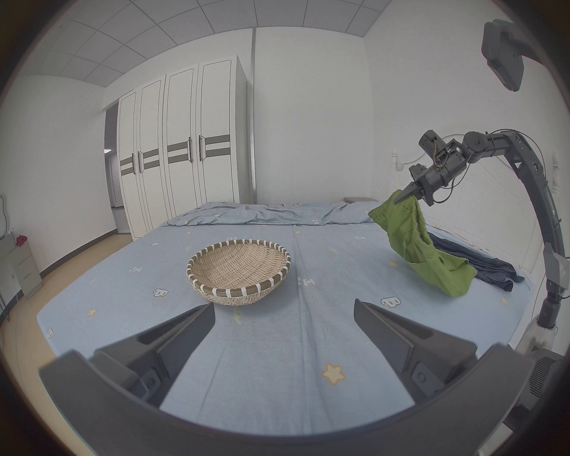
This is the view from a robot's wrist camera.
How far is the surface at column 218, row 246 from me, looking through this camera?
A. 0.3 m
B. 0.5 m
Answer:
B. 0.5 m
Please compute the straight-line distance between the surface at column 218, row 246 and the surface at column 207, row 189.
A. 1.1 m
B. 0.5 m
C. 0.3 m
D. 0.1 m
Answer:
A. 1.1 m
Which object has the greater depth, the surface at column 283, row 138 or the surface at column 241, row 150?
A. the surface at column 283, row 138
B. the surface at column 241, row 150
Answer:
A. the surface at column 283, row 138
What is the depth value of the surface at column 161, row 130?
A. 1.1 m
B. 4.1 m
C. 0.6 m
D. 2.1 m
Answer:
A. 1.1 m
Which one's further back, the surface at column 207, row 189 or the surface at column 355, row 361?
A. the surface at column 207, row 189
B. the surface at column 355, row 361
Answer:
A. the surface at column 207, row 189
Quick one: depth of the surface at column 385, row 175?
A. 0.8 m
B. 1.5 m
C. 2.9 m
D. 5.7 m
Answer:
B. 1.5 m
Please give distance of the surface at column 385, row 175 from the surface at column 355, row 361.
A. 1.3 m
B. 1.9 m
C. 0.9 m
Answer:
B. 1.9 m
